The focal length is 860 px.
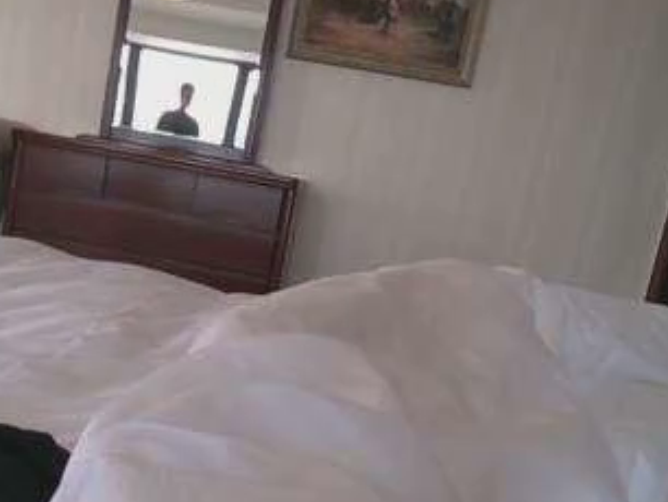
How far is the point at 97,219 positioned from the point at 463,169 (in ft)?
5.188

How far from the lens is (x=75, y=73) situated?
380.1cm

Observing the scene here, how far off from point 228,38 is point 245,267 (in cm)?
105.8

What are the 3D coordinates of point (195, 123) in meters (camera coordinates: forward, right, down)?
(3.786, -0.615, -0.557)

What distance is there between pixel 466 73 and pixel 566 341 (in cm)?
311.1

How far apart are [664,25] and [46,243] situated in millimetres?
2696

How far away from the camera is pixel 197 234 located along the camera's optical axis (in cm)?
336.5

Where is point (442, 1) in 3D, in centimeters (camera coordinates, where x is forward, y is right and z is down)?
(376.1, 44.3, -104.2)

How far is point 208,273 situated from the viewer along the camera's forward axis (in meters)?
3.381

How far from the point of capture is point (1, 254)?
165.2 cm

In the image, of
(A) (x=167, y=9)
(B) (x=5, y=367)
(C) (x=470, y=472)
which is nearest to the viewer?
(C) (x=470, y=472)

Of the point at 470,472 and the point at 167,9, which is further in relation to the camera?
the point at 167,9

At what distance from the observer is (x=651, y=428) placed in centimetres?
73.9

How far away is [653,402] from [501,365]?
444 millimetres

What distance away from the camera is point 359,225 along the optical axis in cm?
384.3

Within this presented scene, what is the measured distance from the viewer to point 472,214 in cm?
383.3

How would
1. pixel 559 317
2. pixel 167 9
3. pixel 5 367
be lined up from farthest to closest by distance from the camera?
pixel 167 9, pixel 5 367, pixel 559 317

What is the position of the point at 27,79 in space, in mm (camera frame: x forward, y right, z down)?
(3805, -1379, -770)

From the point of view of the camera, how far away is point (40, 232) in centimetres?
337.0

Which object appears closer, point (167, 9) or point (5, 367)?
point (5, 367)

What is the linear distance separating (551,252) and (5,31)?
260.3cm

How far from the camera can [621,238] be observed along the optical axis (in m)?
3.830
